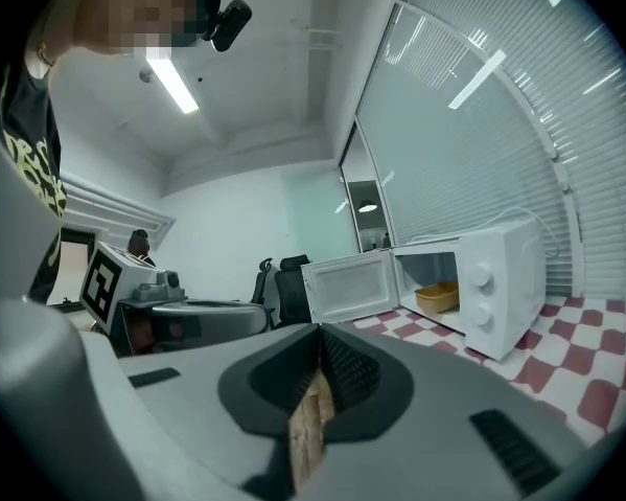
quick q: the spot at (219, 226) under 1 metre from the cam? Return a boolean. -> False
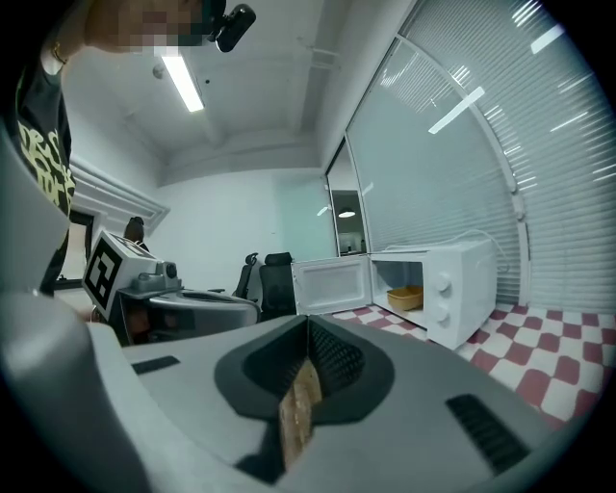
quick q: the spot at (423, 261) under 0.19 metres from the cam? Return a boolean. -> False
